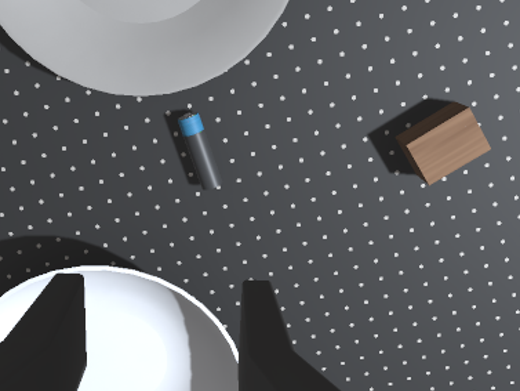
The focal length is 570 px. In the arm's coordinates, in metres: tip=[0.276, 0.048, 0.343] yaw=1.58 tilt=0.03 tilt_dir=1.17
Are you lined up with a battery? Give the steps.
Battery: at (200, 151)
Going straight down, the gripper lands at: (192, 107)
Offset right in the image ≈ 0.007 m
Offset up in the image ≈ -0.026 m
Image right, in the arm's axes = (cos(yaw), sin(yaw)) = (cos(1.58), sin(1.58)) = (-0.009, 1.000)
Image up, in the arm's axes = (-sin(yaw), cos(yaw)) = (-1.000, -0.009)
Move = offset right · image right + offset up · image up = 0.007 · (-0.009, 1.000) + (-0.026) · (-1.000, -0.009) = (0.026, 0.007) m
Target = tip + move = (0.276, 0.048) + (0.026, 0.007) = (0.302, 0.055) m
Distance to move = √(0.026² + 0.007²) = 0.027 m
Lined up (within 0.02 m)? 0.027 ≥ 0.02, so no
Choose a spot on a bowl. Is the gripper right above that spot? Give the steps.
Bowl: at (133, 390)
Going straight down, the gripper lands at: (192, 107)
Offset right in the image ≈ -0.039 m
Offset up in the image ≈ -0.216 m
Image right, in the arm's axes = (cos(yaw), sin(yaw)) = (cos(1.58), sin(1.58)) = (-0.009, 1.000)
Image up, in the arm's axes = (-sin(yaw), cos(yaw)) = (-1.000, -0.009)
Move = offset right · image right + offset up · image up = -0.039 · (-0.009, 1.000) + (-0.216) · (-1.000, -0.009) = (0.216, -0.037) m
Target = tip + move = (0.276, 0.048) + (0.216, -0.037) = (0.492, 0.011) m
Distance to move = √(0.216² + (-0.037)²) = 0.219 m
Lined up (within 0.02 m)? 0.219 ≥ 0.02, so no
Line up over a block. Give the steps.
Block: at (443, 142)
Going straight down, the gripper lands at: (192, 107)
Offset right in the image ≈ 0.159 m
Offset up in the image ≈ -0.013 m
Image right, in the arm's axes = (cos(yaw), sin(yaw)) = (cos(1.58), sin(1.58)) = (-0.009, 1.000)
Image up, in the arm's axes = (-sin(yaw), cos(yaw)) = (-1.000, -0.009)
Move = offset right · image right + offset up · image up = 0.159 · (-0.009, 1.000) + (-0.013) · (-1.000, -0.009) = (0.012, 0.159) m
Target = tip + move = (0.276, 0.048) + (0.012, 0.159) = (0.288, 0.207) m
Distance to move = √(0.012² + 0.159²) = 0.159 m
Lined up before the move (within 0.02 m)? 0.159 ≥ 0.02, so no
